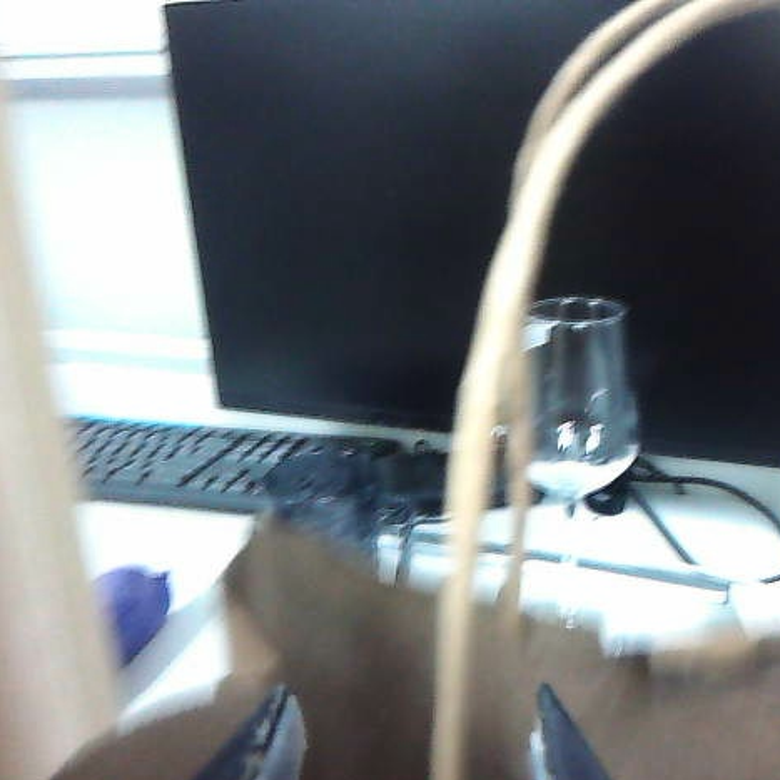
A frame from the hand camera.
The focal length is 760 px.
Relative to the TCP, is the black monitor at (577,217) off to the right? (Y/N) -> Y
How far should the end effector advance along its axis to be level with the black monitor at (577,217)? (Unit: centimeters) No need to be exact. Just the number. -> 43
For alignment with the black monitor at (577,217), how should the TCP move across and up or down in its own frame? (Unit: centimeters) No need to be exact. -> right: 6; down: 8
